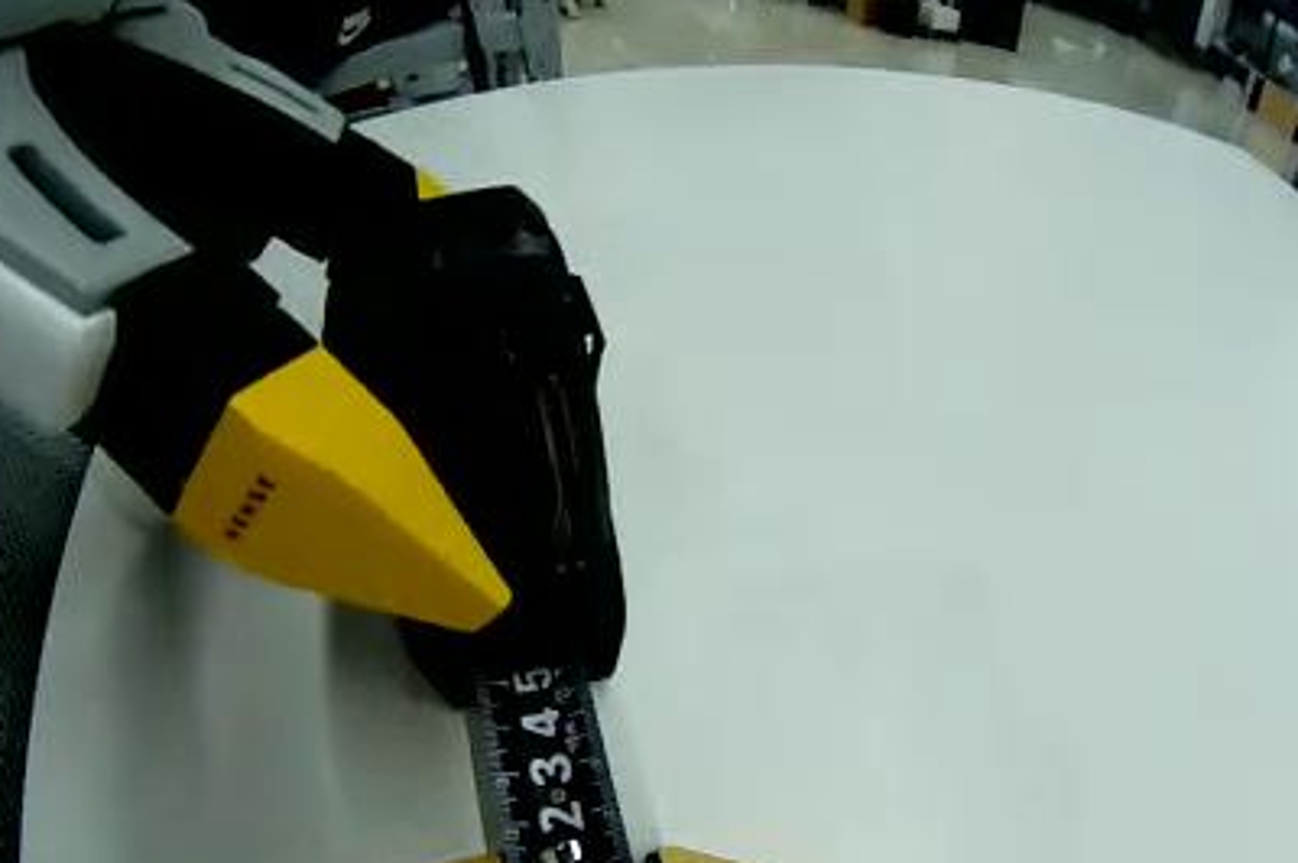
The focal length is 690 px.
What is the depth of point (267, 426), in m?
0.077
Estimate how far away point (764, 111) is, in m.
0.346
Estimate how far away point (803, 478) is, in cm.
17.8
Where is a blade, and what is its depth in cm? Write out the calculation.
Location: (543, 790)
Opposite edges: (498, 815), (615, 786)
Span in the image = sqrt((615 - 498)^2 + (815 - 786)^2) = 121 px
Physical span: about 2.2 cm
Depth = focal length * physical span / span in the image = 690 * 2.2 / 121 = 12.5 cm
